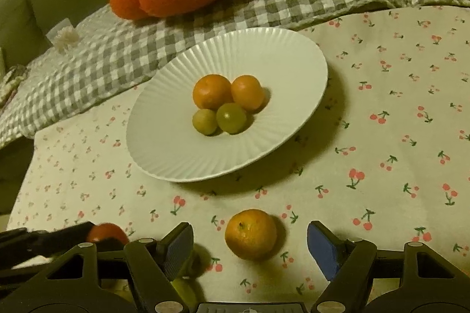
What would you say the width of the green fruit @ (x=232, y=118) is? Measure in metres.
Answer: About 0.030 metres, judging by the image.
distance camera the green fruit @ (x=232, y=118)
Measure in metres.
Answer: 0.252 metres.
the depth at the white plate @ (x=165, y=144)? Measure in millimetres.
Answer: It's 263 millimetres away.
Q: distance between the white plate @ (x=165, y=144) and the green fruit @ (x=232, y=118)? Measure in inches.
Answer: I get 2.9 inches.
